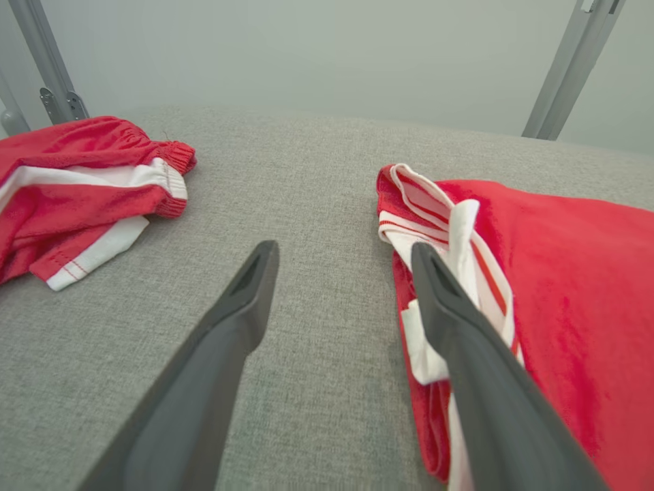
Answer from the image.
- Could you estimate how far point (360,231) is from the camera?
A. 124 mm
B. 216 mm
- B. 216 mm
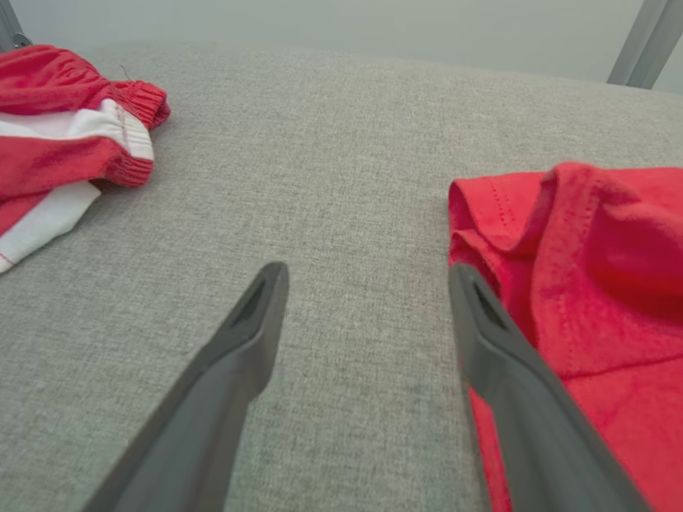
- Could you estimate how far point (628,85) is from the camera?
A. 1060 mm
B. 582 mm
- B. 582 mm
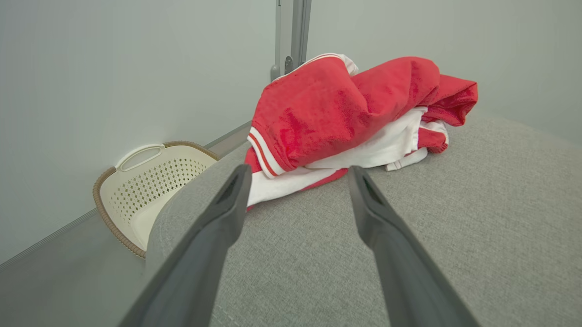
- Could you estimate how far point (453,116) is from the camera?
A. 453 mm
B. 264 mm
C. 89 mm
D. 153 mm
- B. 264 mm
